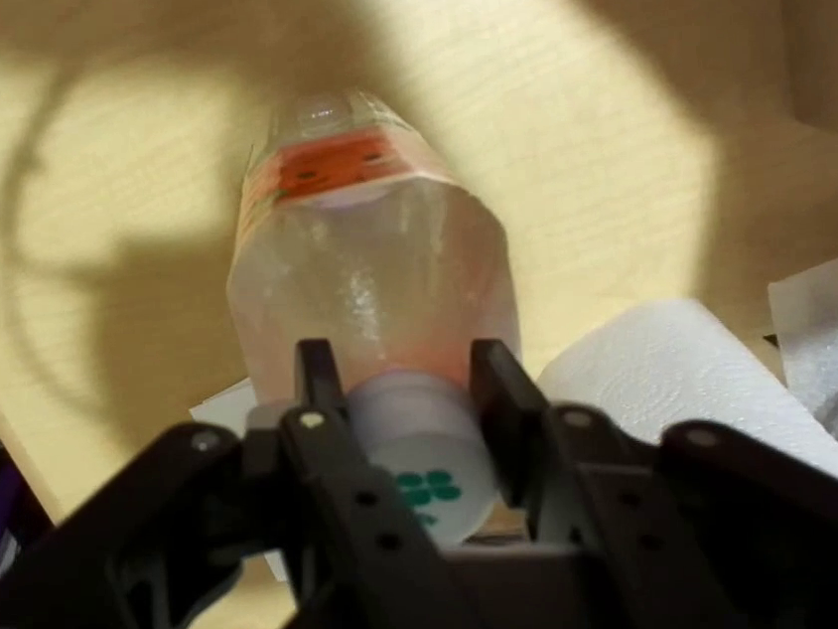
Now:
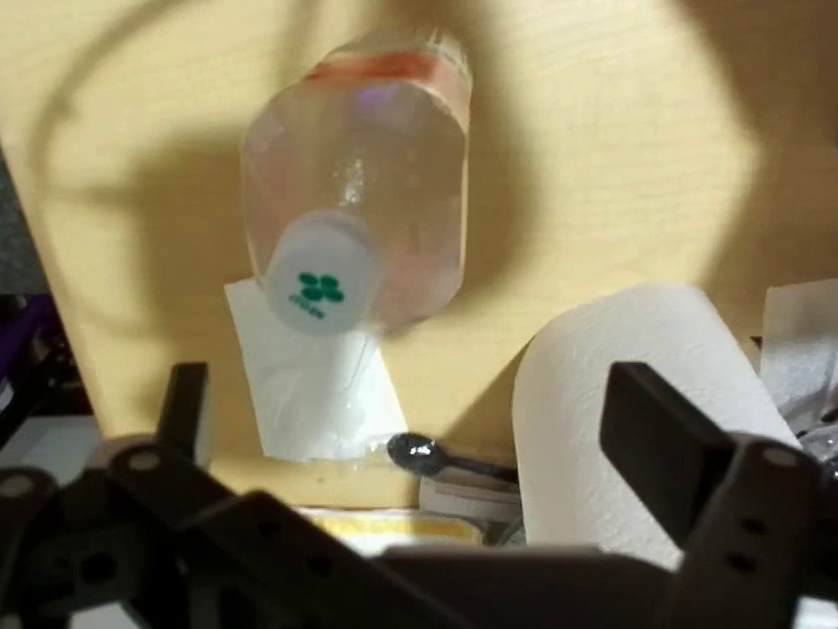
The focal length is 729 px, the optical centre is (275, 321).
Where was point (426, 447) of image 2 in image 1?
hidden
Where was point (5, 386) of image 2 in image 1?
[8, 542]
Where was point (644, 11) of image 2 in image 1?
[554, 29]
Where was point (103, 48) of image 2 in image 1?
[5, 192]
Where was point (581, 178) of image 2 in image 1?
[536, 212]
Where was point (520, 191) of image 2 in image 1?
hidden
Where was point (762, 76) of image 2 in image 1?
[695, 66]
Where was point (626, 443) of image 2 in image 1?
on the gripper
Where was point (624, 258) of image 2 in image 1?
[604, 285]
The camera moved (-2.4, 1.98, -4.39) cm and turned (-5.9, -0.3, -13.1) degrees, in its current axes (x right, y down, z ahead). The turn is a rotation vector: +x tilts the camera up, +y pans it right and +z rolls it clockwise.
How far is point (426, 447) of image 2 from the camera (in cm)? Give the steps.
Match in image 1: hidden, so can't triangulate
Depth by eye ≈ 56.6 cm
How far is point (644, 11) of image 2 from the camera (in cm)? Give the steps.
Match in image 1: (554, 29)
Lens distortion: small
Corrected for the turn = (554, 29) rotated by (5.9, 0.3, 13.1) degrees = (641, 14)
Shift in x = 641 - 644 = -3 px, too small to triangulate
Depth by eye ≈ 40.6 cm
